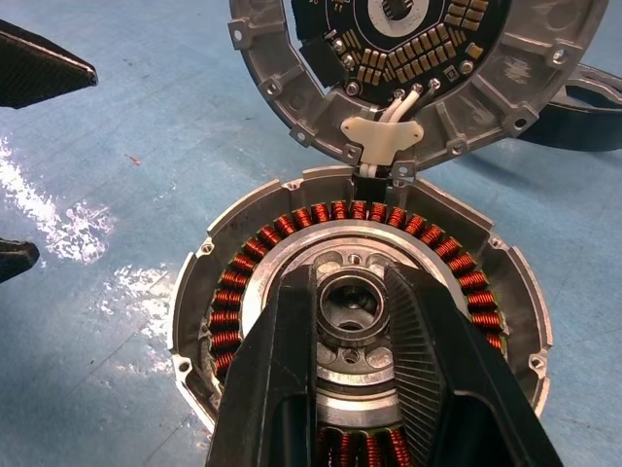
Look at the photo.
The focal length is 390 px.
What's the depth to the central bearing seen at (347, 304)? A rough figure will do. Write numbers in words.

eleven centimetres

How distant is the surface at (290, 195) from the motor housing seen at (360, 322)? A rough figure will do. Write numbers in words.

five centimetres

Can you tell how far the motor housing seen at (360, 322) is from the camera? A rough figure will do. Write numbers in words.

eleven centimetres

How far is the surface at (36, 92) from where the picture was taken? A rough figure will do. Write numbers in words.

thirteen centimetres

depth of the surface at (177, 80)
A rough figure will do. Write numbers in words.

twenty-two centimetres

